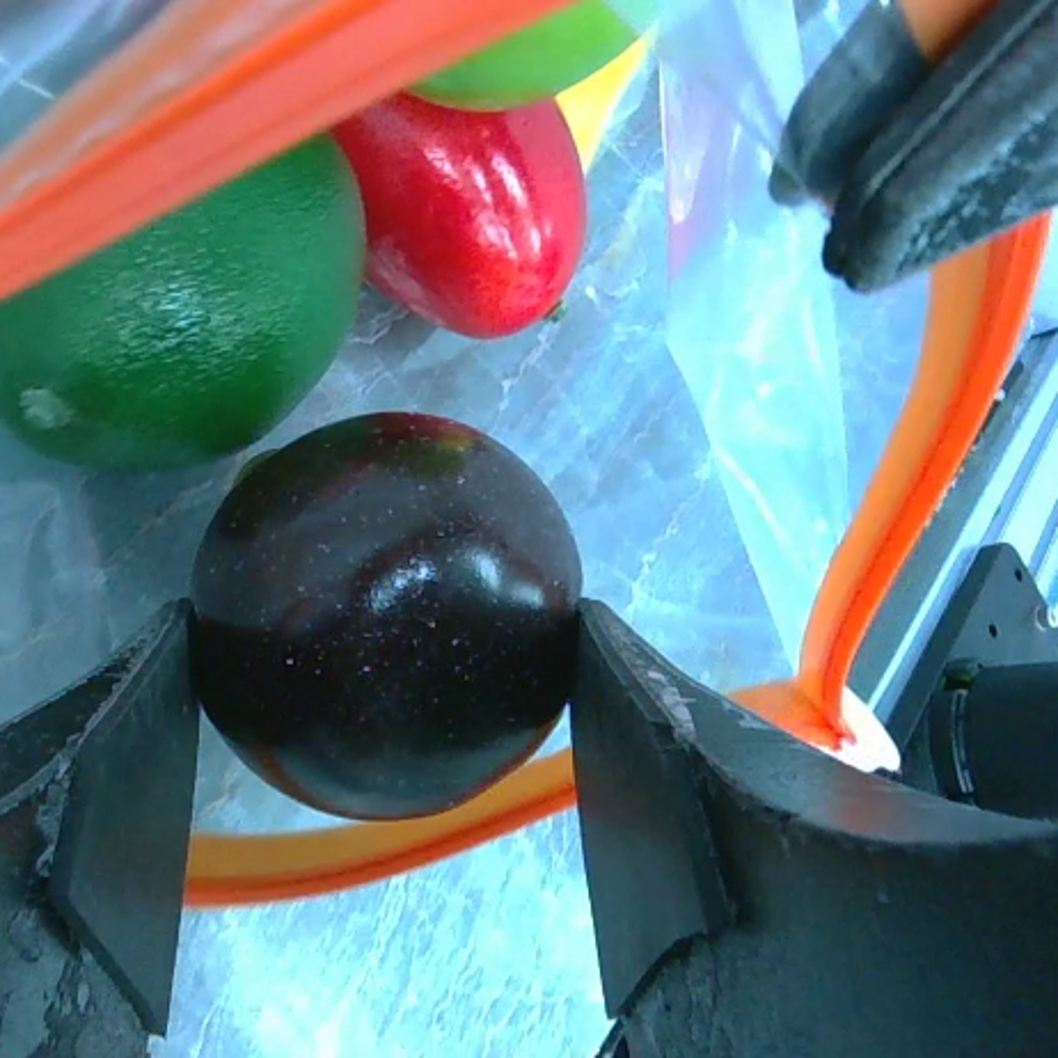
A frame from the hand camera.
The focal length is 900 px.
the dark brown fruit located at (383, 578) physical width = 5.9 centimeters.
